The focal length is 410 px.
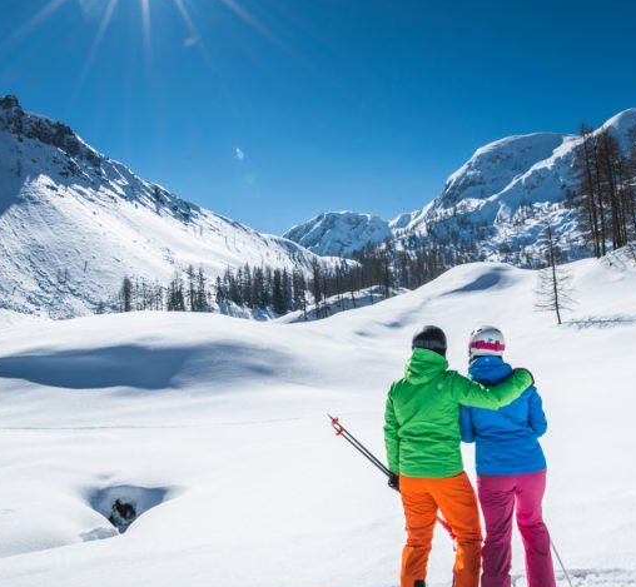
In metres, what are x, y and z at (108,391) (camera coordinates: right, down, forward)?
(-9.65, 4.52, 18.13)

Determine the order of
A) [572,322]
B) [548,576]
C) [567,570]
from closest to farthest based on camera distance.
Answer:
1. [548,576]
2. [567,570]
3. [572,322]

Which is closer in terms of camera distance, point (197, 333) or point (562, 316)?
point (197, 333)

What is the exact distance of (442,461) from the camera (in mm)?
3436

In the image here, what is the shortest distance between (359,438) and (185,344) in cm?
1329

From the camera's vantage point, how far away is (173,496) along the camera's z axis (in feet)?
28.5

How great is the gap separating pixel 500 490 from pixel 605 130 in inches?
1599

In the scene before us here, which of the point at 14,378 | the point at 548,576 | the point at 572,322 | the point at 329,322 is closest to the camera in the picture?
the point at 548,576

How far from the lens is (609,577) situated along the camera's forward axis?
3741 millimetres

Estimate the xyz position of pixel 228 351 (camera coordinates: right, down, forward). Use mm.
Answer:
(-5033, 3260, 22378)

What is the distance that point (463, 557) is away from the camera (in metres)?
3.40

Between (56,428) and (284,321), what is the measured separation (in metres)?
61.0

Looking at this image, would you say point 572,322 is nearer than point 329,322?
Yes

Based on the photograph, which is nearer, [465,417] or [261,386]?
[465,417]

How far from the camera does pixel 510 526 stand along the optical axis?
11.1 feet

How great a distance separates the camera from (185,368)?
20.4 m

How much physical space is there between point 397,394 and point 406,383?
0.44 ft

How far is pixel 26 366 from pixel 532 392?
74.3 ft

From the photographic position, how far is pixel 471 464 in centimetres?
835

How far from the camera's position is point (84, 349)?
20.7 meters

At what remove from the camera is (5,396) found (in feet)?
56.4

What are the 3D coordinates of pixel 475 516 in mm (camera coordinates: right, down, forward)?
(1303, 1869, 3459)

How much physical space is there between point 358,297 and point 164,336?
193ft
